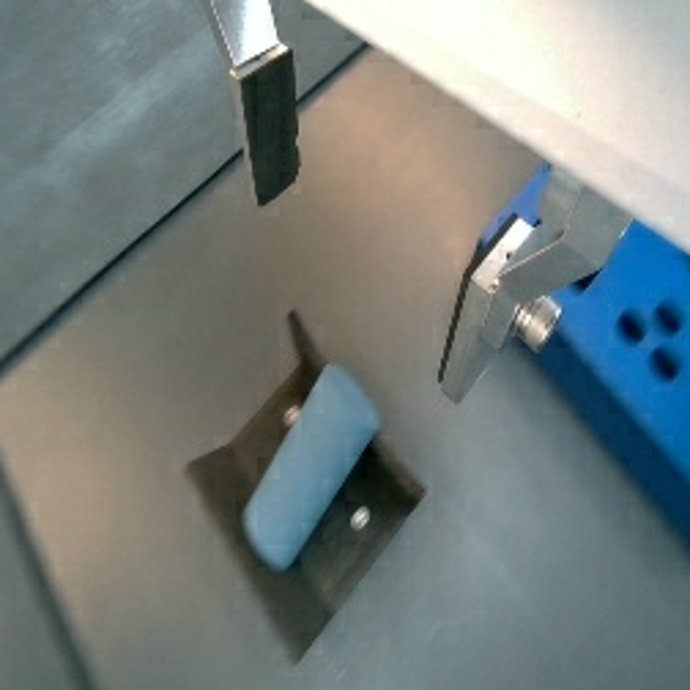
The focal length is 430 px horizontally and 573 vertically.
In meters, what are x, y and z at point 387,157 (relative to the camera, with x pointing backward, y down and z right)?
(-0.406, -0.133, 0.040)

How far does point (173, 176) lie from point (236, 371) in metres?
0.151

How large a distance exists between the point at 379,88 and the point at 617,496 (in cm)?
34.3

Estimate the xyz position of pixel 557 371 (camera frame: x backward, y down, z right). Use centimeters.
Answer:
(-32.4, 1.5, 16.0)

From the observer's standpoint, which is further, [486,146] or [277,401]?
[486,146]

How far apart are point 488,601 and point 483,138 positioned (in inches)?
12.03

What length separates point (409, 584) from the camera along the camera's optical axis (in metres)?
0.298

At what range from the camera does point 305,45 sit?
16.37 inches

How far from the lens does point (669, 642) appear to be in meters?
0.285

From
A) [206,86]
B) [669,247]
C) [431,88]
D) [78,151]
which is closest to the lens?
[669,247]

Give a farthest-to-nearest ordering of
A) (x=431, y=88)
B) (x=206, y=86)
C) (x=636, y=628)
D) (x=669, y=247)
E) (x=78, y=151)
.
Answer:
(x=431, y=88) > (x=206, y=86) > (x=78, y=151) > (x=669, y=247) > (x=636, y=628)

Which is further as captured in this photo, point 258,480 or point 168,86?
point 168,86

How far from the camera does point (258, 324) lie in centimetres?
35.8

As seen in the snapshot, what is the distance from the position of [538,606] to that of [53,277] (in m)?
0.424

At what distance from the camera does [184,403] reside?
1.114ft

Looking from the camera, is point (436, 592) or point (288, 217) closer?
point (436, 592)

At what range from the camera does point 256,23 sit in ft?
0.450

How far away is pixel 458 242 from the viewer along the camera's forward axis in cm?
37.7

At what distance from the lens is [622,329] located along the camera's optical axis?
30.7 centimetres

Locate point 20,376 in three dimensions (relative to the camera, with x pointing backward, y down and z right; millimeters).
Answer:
(-349, 20, -272)

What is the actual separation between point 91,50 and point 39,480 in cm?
26.1

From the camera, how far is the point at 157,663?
28.6 centimetres

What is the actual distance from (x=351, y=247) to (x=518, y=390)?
16.4cm
